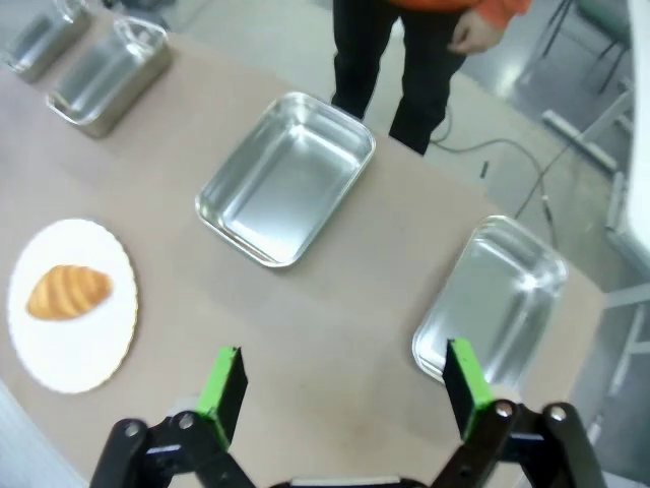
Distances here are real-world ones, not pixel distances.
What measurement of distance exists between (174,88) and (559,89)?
1851mm

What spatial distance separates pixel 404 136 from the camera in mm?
1173

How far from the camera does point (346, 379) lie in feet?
1.215

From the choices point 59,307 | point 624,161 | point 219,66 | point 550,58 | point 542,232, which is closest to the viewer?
point 59,307

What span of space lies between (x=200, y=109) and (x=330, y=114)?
0.613ft

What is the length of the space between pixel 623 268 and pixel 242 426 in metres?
1.727

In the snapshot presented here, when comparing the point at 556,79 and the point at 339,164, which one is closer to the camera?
the point at 339,164

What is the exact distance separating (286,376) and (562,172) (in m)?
1.581

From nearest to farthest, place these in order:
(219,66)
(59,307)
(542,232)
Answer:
1. (59,307)
2. (219,66)
3. (542,232)

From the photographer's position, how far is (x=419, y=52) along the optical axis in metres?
0.770

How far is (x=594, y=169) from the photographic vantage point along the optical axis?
1403 millimetres

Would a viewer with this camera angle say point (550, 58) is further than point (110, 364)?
Yes

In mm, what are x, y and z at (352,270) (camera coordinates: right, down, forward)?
(30, 21, 399)

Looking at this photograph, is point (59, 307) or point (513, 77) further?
point (513, 77)

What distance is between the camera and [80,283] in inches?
14.02

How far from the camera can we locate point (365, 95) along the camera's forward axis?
3.900ft

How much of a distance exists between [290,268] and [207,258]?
0.316 ft

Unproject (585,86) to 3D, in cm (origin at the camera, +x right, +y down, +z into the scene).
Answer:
(142.5, -90.2, 150.6)

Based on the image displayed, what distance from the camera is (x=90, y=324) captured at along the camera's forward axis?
37.1 cm

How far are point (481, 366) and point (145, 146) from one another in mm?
498

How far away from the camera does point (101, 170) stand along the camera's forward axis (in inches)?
16.83

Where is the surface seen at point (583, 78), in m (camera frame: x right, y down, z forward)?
(1.436, -0.962, 1.519)

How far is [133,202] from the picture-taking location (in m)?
0.417
